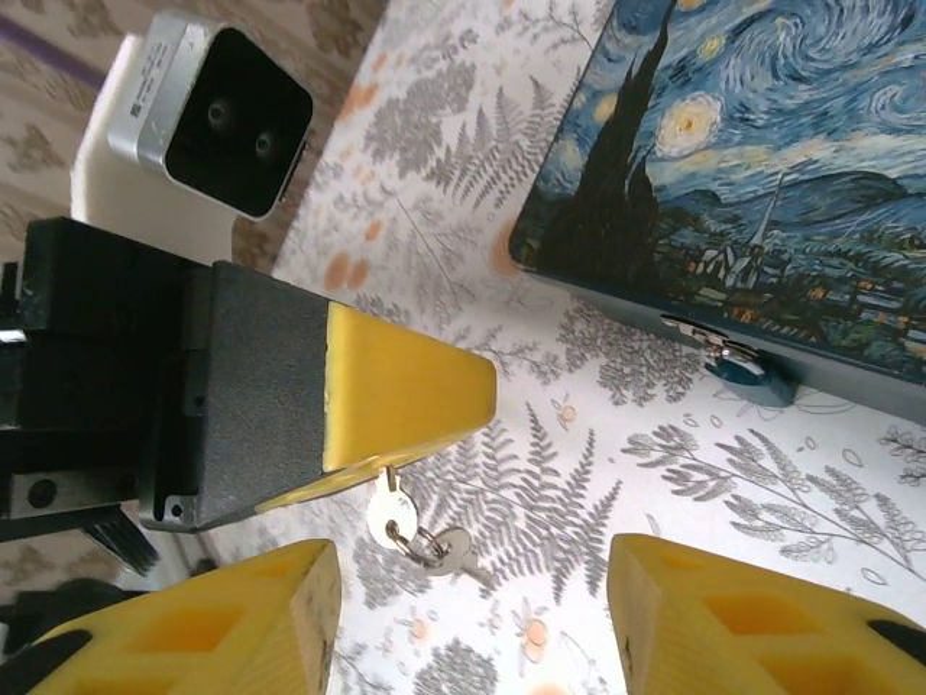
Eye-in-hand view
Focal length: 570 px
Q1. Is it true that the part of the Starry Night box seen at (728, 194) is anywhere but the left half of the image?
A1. yes

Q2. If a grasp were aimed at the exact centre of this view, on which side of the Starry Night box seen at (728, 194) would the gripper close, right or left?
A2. left

